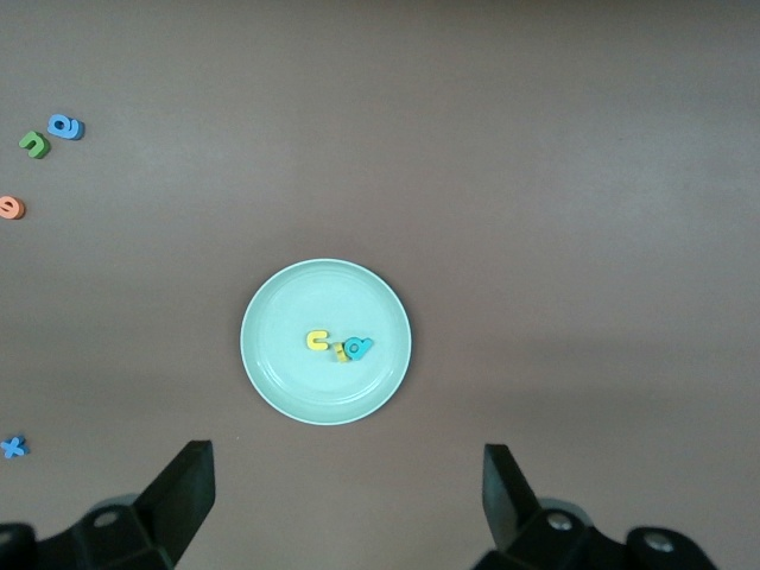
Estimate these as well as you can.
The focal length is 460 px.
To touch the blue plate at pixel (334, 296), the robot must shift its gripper 0.043 metres left, 0.004 metres up and 0.385 metres forward.
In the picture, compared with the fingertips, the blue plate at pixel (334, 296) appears higher.
